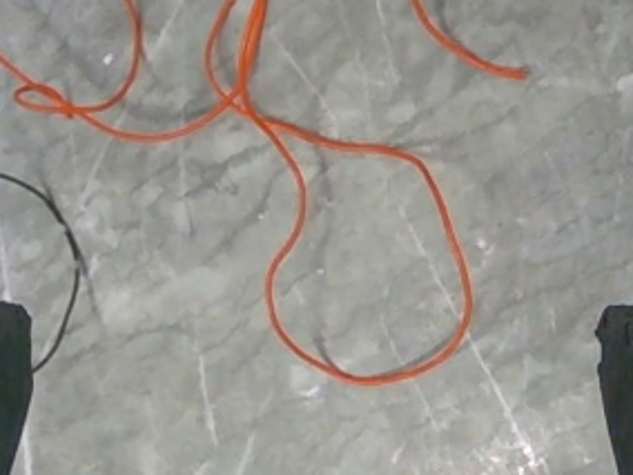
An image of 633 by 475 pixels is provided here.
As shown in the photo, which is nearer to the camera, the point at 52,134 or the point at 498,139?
the point at 498,139

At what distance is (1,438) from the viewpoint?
0.14 m

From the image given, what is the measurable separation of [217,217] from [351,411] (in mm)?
76

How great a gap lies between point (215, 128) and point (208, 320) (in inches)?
2.50

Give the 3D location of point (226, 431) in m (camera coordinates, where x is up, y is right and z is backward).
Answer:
(-0.065, -0.030, -0.327)

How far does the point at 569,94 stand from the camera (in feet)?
0.89

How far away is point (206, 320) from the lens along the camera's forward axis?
32.3cm

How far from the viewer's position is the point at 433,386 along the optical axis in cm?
29.9

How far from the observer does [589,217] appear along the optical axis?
27.4 cm

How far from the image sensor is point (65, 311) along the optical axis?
34.2 centimetres

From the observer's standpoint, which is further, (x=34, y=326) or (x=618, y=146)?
(x=34, y=326)

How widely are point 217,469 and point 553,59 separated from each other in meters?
0.17

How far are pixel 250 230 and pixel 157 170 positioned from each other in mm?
38

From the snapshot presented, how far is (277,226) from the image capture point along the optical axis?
1.012 feet

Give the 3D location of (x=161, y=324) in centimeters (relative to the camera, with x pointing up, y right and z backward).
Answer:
(-2.9, -5.2, -32.9)

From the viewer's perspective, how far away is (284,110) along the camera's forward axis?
0.988 ft

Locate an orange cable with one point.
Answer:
(244, 92)
